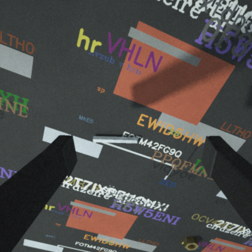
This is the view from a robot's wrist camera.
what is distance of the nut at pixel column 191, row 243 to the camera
26.9 cm.
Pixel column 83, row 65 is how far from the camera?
16.1 cm.
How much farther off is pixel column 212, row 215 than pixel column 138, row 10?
11.3 cm.
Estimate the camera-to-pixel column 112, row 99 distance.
17.5 cm.
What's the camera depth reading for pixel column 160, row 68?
15.8 cm.
